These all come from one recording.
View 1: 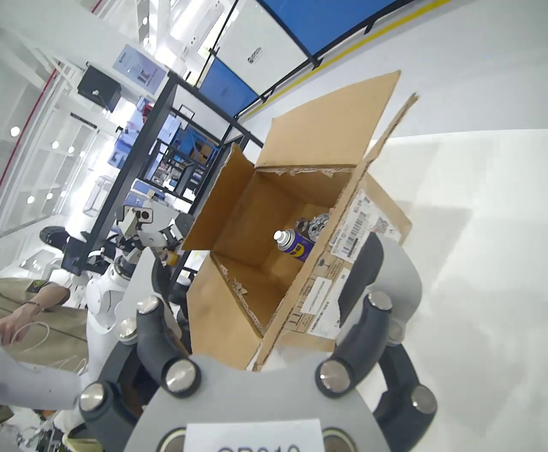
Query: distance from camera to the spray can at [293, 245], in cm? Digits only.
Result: 37.4
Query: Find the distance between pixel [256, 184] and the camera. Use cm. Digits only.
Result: 50.0
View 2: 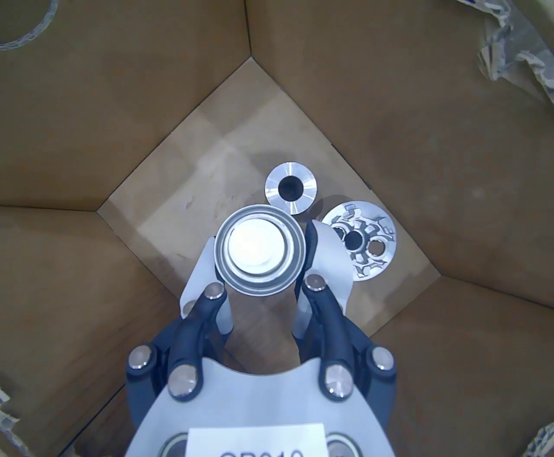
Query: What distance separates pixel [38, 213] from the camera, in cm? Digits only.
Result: 15.0
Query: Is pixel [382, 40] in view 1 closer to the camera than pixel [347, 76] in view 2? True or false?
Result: False.
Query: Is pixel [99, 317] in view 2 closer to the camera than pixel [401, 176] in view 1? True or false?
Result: True.
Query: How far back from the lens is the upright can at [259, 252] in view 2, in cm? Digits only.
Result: 9.6
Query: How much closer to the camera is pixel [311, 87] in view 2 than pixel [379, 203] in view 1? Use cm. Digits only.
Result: 10.9
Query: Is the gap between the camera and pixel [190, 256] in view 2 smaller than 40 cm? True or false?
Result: True.
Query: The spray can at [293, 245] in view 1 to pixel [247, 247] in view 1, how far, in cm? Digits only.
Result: 18.7
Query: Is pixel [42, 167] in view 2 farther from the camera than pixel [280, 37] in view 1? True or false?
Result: False.
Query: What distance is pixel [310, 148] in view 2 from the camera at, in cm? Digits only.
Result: 20.1
